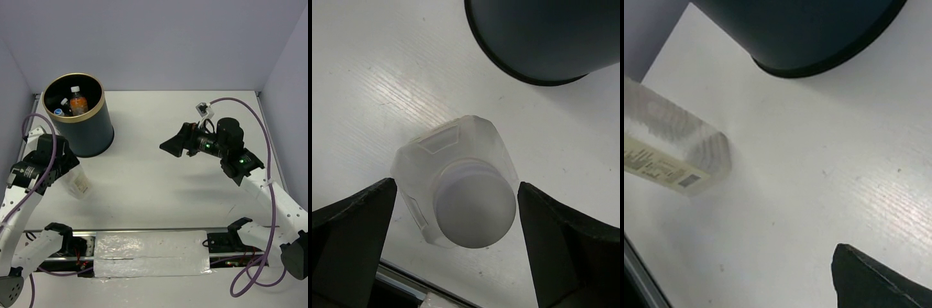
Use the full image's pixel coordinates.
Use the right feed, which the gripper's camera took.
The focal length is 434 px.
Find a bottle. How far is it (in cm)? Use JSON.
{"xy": [650, 142], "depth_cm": 45.9}
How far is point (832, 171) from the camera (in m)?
0.439
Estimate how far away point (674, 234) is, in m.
0.577
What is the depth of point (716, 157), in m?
0.530
